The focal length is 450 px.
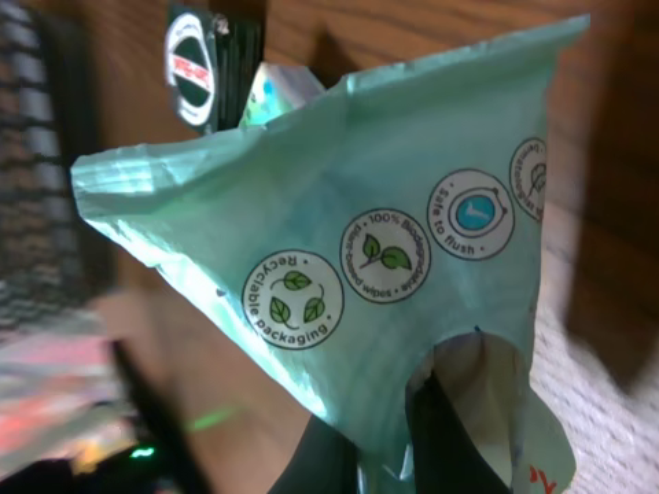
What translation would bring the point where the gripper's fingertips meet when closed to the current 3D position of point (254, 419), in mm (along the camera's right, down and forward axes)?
(-63, 95, 246)

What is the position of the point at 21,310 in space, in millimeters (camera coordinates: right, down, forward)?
(-338, 70, 518)

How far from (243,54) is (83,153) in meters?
0.355

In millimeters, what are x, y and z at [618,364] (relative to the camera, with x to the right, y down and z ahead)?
(83, 34, 120)

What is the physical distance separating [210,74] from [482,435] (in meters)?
0.204

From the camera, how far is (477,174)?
8.0 centimetres

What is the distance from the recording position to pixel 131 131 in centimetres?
42.1

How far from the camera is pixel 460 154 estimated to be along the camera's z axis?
8.0 centimetres

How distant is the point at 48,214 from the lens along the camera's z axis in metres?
0.496

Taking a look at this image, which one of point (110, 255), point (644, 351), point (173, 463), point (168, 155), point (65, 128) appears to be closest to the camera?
point (168, 155)

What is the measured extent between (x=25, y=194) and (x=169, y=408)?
27.8cm

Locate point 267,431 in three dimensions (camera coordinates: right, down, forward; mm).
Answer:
(-44, 134, 328)

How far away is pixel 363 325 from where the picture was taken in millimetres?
79

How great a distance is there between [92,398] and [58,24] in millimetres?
961

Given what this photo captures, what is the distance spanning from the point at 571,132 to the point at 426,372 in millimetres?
82

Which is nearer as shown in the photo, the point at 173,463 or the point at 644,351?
the point at 644,351

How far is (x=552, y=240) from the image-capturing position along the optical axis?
12.9 centimetres

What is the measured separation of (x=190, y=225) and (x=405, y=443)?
0.054m

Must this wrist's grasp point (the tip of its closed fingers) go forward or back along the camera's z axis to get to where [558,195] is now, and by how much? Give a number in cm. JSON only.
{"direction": "forward", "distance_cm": 3.0}

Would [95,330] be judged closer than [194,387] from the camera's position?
No

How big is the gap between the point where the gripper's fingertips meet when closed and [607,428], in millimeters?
85

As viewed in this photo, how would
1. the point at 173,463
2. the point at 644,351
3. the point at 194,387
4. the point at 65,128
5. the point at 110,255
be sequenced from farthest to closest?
the point at 110,255
the point at 173,463
the point at 65,128
the point at 194,387
the point at 644,351

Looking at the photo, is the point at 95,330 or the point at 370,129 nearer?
the point at 370,129

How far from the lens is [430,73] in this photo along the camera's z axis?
0.079m

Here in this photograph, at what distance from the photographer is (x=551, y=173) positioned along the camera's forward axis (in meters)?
0.125

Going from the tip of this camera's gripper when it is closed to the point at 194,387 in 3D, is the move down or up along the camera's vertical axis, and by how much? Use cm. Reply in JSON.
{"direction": "down", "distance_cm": 10.1}

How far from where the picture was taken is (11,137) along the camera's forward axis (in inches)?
17.58
